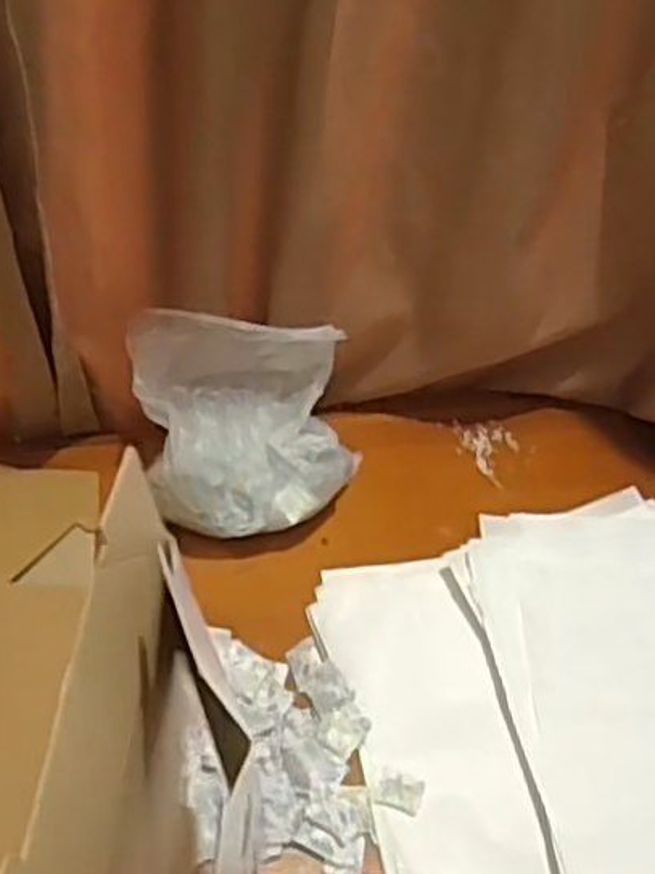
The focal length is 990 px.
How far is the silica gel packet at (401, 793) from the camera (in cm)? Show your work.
Edge pixels: (371, 786), (422, 803)
Real size ≈ 4.1 cm
Size in the image = sqrt((422 - 371)^2 + (803 - 786)^2) = 54 px
Distance = focal length * real size / size in the image = 990 * 4.1 / 54 = 75.2 cm
